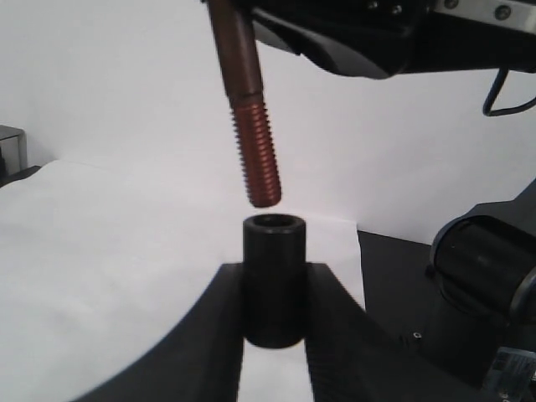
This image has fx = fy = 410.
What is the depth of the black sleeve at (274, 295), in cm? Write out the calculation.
Actual size ≈ 3.6 cm
Edges: (274, 213), (274, 347)
Size in pixels = 347 - 213 = 134 px
Depth = focal length × actual size / size in pixels = 410 × 3.6 / 134 = 11.0 cm
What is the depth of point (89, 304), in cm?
44.9
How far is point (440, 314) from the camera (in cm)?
40.0
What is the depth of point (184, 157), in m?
0.75
